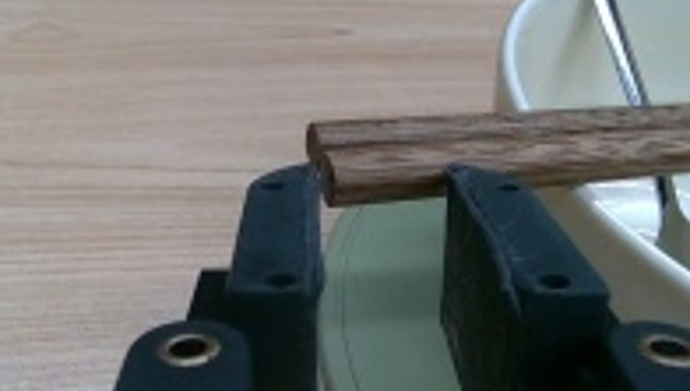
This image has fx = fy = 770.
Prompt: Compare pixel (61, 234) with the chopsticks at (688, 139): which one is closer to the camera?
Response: The chopsticks at (688, 139)

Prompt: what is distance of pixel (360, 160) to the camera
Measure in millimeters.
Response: Approx. 112 millimeters

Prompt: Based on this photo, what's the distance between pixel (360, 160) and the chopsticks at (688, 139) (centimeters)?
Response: Approx. 5.1 centimeters

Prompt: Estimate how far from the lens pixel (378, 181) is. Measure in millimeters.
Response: Approx. 111 millimeters

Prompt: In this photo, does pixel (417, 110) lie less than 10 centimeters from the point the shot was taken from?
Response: Nope

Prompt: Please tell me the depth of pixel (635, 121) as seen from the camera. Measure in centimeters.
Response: Approx. 12.0 centimeters

